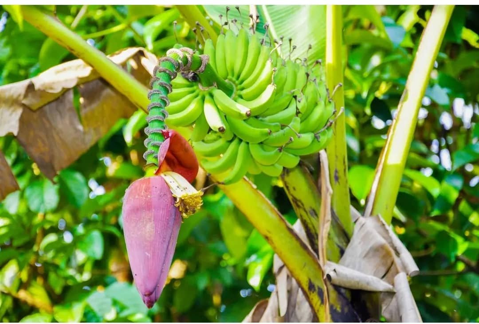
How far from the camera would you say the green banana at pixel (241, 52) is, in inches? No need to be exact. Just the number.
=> 80
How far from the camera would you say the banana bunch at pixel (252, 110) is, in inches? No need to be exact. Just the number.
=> 76
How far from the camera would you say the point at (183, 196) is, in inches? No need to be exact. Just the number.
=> 61
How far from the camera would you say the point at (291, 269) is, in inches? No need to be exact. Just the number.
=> 93
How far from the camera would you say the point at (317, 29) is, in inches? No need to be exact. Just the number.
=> 100
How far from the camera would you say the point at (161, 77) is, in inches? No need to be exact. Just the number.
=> 63
